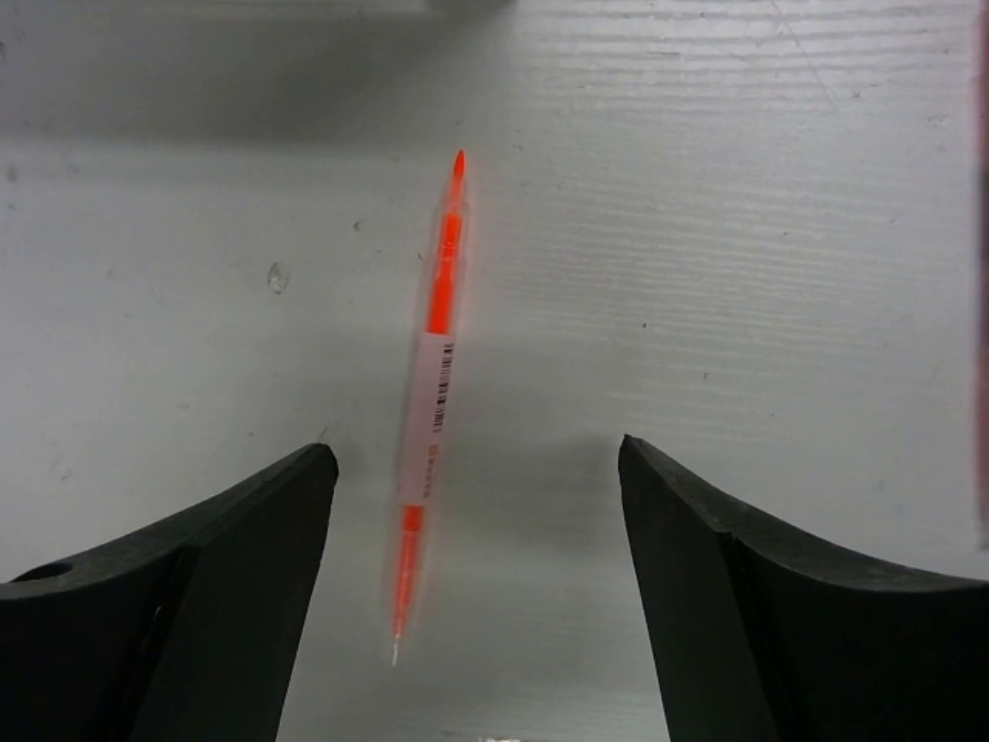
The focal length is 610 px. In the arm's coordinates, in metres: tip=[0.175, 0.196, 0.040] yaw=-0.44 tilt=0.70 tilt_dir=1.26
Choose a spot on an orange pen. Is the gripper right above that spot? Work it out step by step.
Orange pen: pixel (435, 351)
Going straight down, the gripper lands at: (486, 431)
Error right in the picture ≈ -0.014 m
Error up in the picture ≈ 0.022 m
Picture right, in the arm's axes = (cos(yaw), sin(yaw)) = (cos(-0.44), sin(-0.44)) = (0.905, -0.426)
Picture up, in the arm's axes = (-sin(yaw), cos(yaw)) = (0.426, 0.905)
Move = error right × picture right + error up × picture up = -0.014 × (0.905, -0.426) + 0.022 × (0.426, 0.905) = (-0.003, 0.026) m
Goal = tip + move = (0.175, 0.196) + (-0.003, 0.026) = (0.172, 0.222) m
Length of the move = √((-0.003)² + 0.026²) = 0.026 m
Lined up (within 0.02 m)? 0.026 ≥ 0.02, so no
